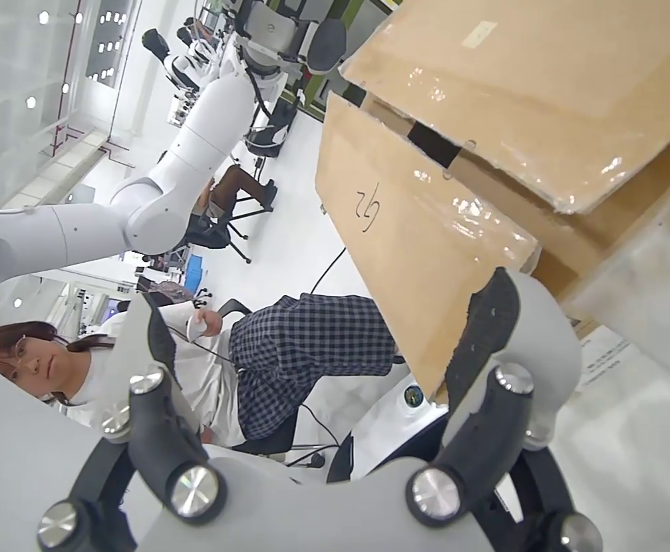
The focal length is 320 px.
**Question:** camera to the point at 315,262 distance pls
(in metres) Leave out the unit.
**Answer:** 1.98

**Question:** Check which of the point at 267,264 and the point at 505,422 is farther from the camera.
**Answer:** point at 267,264

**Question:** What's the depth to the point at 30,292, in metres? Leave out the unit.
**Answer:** 4.36

